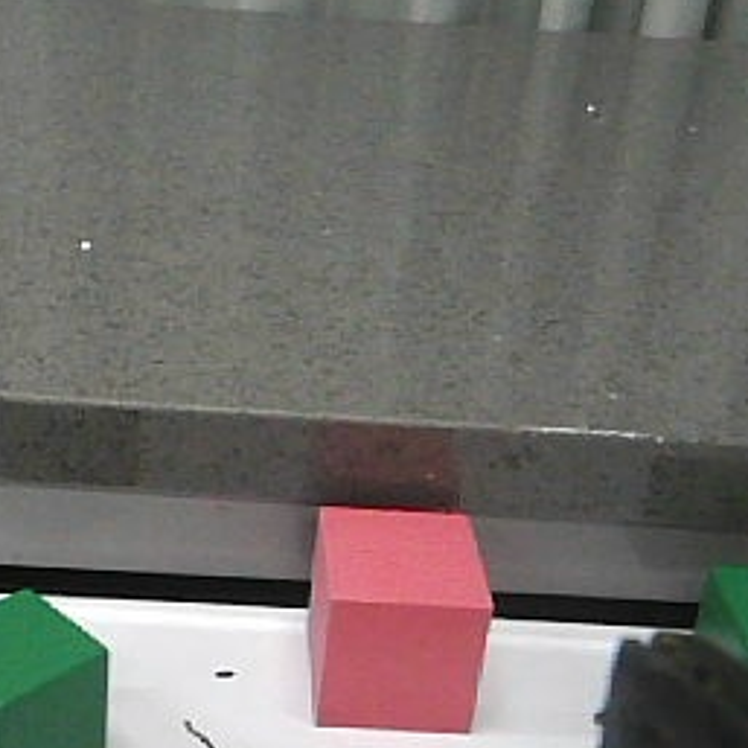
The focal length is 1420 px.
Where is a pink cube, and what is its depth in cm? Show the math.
Location: (400, 580)
Opposite edges: (394, 726), (405, 514)
Apparent size = sqrt((405 - 394)**2 + (726 - 514)**2) = 212 px
Real size ~ 8.1 cm
Distance = focal length * real size / apparent size = 1420 * 8.1 / 212 = 54.3 cm
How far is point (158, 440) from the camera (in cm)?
57.3
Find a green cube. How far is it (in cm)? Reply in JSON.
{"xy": [13, 679], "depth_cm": 48.7}
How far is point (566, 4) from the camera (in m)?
1.14
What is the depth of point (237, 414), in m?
0.57
